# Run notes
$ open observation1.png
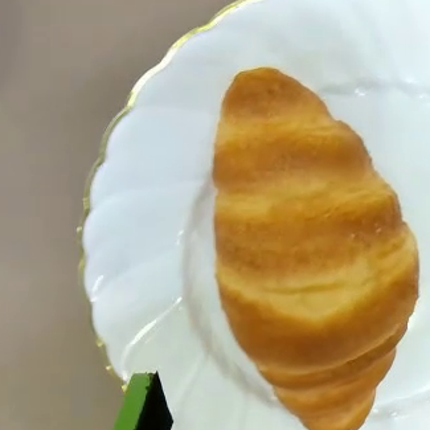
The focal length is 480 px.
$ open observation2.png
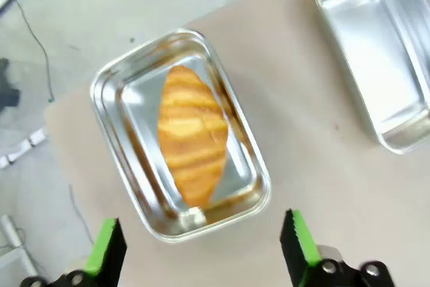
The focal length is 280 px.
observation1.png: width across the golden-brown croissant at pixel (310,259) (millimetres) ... 67
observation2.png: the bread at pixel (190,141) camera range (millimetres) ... 259
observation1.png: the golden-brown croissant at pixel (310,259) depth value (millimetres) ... 139
